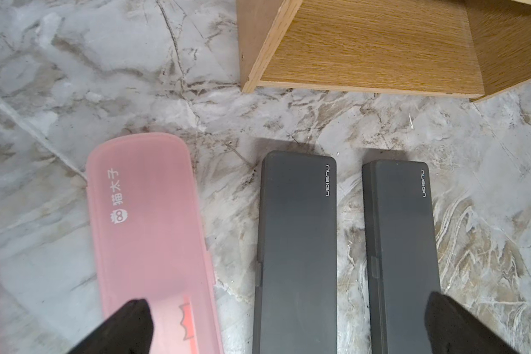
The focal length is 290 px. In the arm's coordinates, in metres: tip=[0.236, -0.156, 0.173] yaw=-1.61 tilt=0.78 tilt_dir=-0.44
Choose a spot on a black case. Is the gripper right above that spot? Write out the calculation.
Black case: pixel (400, 230)
Going straight down, the gripper lands at: (220, 258)
Offset right in the picture ≈ 0.166 m
Offset up in the picture ≈ 0.020 m
Picture right, in the arm's axes = (cos(yaw), sin(yaw)) = (cos(-1.61), sin(-1.61)) = (-0.039, -0.999)
Picture up, in the arm's axes = (-sin(yaw), cos(yaw)) = (0.999, -0.039)
Move = offset right * picture right + offset up * picture up = 0.166 * (-0.039, -0.999) + 0.020 * (0.999, -0.039) = (0.014, -0.167) m
Target = tip + move = (0.236, -0.156) + (0.014, -0.167) = (0.250, -0.323) m
Length of the move = sqrt(0.014^2 + (-0.167)^2) = 0.168 m
Lined up (within 0.02 m)? 0.168 >= 0.02, so no
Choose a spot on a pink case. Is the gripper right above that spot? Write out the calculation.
Pink case: pixel (153, 262)
Going straight down, the gripper lands at: (220, 258)
Offset right in the picture ≈ -0.051 m
Offset up in the picture ≈ 0.001 m
Picture right, in the arm's axes = (cos(yaw), sin(yaw)) = (cos(-1.61), sin(-1.61)) = (-0.039, -0.999)
Picture up, in the arm's axes = (-sin(yaw), cos(yaw)) = (0.999, -0.039)
Move = offset right * picture right + offset up * picture up = -0.051 * (-0.039, -0.999) + 0.001 * (0.999, -0.039) = (0.003, 0.051) m
Target = tip + move = (0.236, -0.156) + (0.003, 0.051) = (0.239, -0.105) m
Length of the move = sqrt(0.003^2 + 0.051^2) = 0.051 m
Lined up (within 0.02 m)? 0.051 >= 0.02, so no
